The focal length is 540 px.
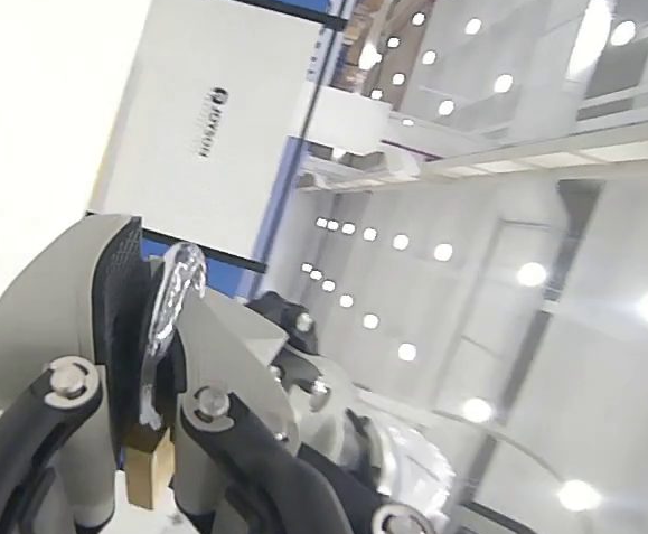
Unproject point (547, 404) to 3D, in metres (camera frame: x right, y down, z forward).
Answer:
(3.459, 2.197, 9.777)

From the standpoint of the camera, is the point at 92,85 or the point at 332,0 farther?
the point at 332,0

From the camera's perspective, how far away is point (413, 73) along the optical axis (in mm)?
11152

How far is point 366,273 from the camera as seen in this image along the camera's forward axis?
11566 millimetres

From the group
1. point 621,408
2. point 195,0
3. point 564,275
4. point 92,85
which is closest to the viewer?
point 92,85

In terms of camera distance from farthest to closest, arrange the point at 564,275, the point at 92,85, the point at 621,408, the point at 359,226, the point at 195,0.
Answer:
1. the point at 359,226
2. the point at 564,275
3. the point at 621,408
4. the point at 195,0
5. the point at 92,85

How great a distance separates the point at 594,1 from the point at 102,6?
10.59 meters

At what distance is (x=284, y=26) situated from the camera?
3.05 meters

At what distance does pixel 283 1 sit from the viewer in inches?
119.07

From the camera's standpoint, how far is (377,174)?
11385 mm

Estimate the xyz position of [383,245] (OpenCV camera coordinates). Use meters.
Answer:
(1.128, -0.424, 11.544)

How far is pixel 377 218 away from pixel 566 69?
3.86 m

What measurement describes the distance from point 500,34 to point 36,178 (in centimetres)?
1159.7

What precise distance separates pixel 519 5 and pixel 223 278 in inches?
369.45

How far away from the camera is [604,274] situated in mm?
9507

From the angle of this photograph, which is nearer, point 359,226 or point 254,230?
point 254,230

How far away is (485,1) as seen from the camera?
1102.3cm

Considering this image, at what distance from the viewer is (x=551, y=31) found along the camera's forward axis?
992.8 centimetres

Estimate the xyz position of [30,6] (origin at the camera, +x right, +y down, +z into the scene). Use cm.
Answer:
(-18.6, -17.4, 31.3)

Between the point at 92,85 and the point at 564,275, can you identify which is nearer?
the point at 92,85

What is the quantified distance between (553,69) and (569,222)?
2.47m

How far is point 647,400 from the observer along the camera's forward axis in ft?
27.99

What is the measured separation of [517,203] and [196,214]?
334.14 inches
